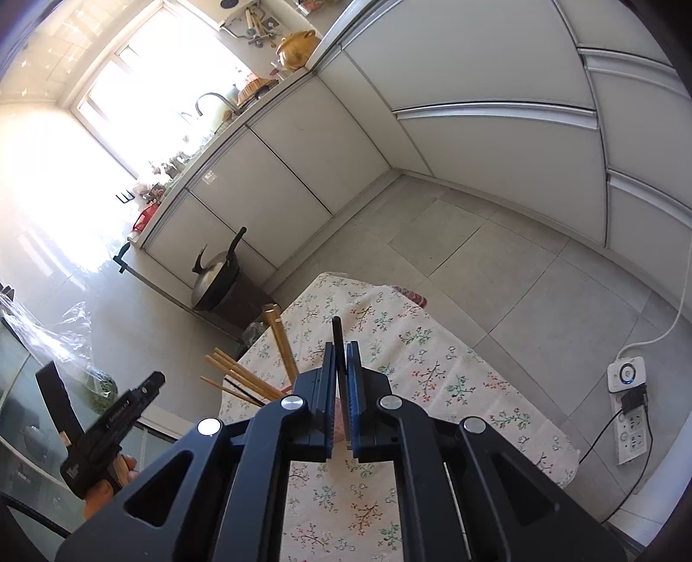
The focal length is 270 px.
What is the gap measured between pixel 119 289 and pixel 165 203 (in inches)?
18.35

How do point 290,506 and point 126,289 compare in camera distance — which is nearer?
point 290,506

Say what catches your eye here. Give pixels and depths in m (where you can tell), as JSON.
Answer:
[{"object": "power strip", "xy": [629, 415]}, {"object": "dark chopstick", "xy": [337, 342]}, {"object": "table", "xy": [433, 359], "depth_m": 0.360}]

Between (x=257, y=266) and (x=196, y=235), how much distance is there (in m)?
0.37

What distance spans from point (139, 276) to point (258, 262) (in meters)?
0.64

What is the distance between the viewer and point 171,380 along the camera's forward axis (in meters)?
0.77

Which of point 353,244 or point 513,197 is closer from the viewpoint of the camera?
point 513,197

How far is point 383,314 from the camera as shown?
48.1 cm

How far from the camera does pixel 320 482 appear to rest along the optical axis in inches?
13.20

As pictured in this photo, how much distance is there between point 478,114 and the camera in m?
0.47

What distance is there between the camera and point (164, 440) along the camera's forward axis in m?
0.48

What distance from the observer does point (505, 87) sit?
33.3cm

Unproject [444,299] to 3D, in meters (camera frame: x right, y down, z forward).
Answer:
(0.298, 0.041, 0.731)

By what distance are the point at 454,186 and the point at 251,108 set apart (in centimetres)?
93.8

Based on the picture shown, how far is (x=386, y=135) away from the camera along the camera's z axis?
1.01 m

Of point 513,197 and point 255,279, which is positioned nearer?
point 513,197

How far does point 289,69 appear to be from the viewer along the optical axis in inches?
36.22

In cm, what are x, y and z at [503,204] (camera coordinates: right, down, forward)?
(53.5, -26.9, 73.5)
